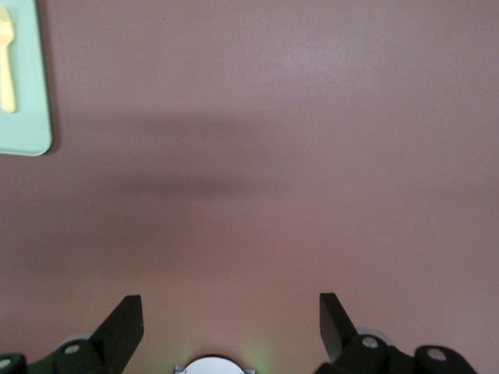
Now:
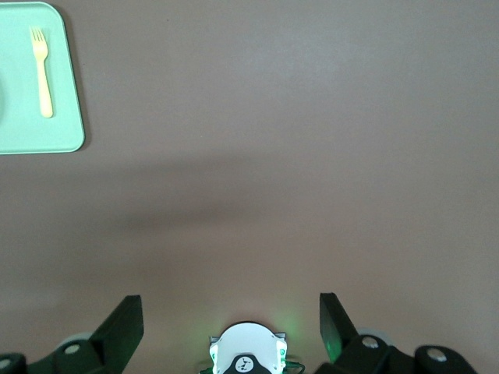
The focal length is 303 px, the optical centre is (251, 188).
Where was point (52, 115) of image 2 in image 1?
[15, 111]
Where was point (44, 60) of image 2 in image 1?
[8, 45]
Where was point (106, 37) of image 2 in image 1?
[87, 29]
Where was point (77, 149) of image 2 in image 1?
[43, 152]
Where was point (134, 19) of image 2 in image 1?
[123, 12]
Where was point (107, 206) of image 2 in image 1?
[73, 219]
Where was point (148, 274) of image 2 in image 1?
[113, 295]
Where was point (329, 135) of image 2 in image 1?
[332, 174]
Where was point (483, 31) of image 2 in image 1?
out of view
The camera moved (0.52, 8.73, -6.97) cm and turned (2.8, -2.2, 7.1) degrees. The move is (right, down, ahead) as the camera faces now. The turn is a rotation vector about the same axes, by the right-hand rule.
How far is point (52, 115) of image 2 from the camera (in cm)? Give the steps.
Same point in image 1: (15, 111)
Lens distortion: small
Corrected for the turn = (15, 111) rotated by (-2.8, 2.2, -7.1) degrees = (29, 156)
Disparity in y = 156 - 115 = 41 px
Pixels from centre = 156 - 188 = -32 px
Depth = (focal length · move down - pixels from centre · move ahead) / disparity = (303 · 8.73 - (-32) · (-6.97)) / 41 = (2645.19 - 223.04) / 41 = 2422.15 / 41 = 59.1 cm
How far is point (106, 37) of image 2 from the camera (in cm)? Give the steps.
Same point in image 1: (87, 29)
Lens distortion: small
Corrected for the turn = (87, 29) rotated by (-2.8, 2.2, -7.1) degrees = (89, 70)
Disparity in y = 70 - 37 = 33 px
Pixels from centre = 70 - 188 = -118 px
Depth = (focal length · move down - pixels from centre · move ahead) / disparity = (303 · 8.73 - (-118) · (-6.97)) / 33 = (2645.19 - 822.46) / 33 = 1822.73 / 33 = 55.2 cm
